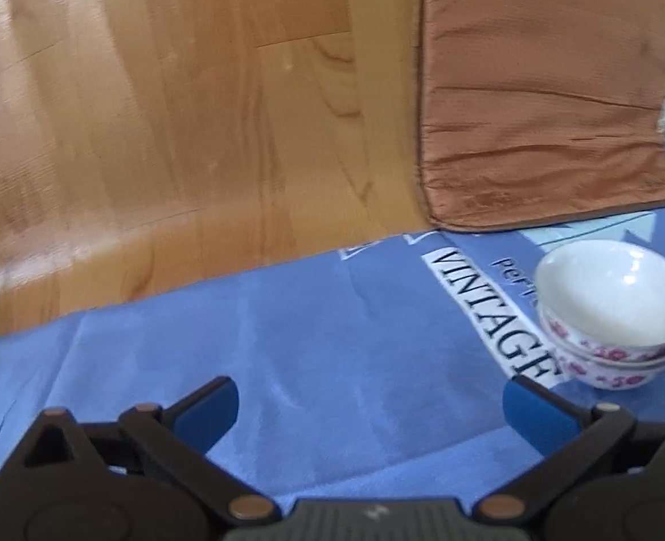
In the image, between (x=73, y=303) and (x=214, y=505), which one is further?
(x=73, y=303)

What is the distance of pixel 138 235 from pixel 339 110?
23.8 cm

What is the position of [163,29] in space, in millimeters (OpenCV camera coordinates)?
(-158, -215, 316)

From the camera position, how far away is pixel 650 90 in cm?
38.6

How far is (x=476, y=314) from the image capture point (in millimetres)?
268

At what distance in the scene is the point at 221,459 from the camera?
0.206m

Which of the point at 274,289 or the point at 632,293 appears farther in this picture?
the point at 274,289

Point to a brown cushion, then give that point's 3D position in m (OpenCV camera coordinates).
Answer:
[543, 84], at (0.214, -0.196, 0.370)

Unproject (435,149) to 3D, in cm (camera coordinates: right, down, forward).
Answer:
(10.0, -12.1, 40.0)

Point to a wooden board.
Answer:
(139, 89)

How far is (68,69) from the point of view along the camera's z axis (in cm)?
31.5

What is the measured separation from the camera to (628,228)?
0.325 metres

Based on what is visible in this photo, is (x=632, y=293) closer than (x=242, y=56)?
Yes

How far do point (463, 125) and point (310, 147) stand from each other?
0.153 meters

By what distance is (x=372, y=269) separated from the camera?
342mm

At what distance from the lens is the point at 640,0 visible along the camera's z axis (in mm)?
318

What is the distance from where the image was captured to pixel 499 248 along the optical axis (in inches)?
13.18

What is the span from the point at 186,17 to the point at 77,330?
300mm

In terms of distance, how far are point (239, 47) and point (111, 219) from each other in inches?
8.39
